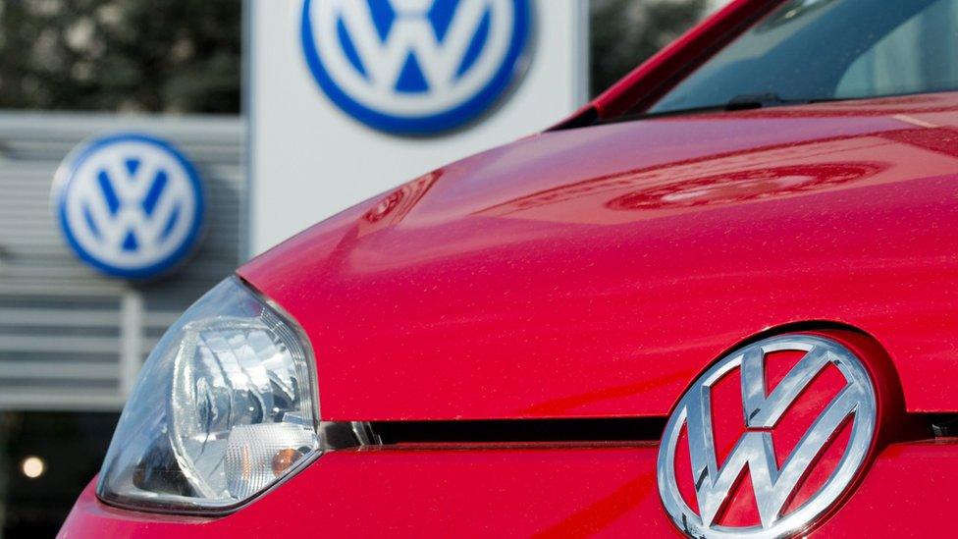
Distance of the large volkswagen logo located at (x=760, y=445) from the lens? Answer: In this image, the depth of the large volkswagen logo located at (x=760, y=445) is roughly 2.52 metres.
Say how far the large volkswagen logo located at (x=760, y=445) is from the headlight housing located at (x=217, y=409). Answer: From the large volkswagen logo located at (x=760, y=445) to the headlight housing located at (x=217, y=409) it is 0.76 metres.
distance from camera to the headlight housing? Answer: The z-distance from the camera to the headlight housing is 2.93 metres.
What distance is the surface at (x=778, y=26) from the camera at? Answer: Measured from the camera, the surface at (x=778, y=26) is 4.18 metres away.
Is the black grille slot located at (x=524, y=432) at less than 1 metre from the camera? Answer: No.
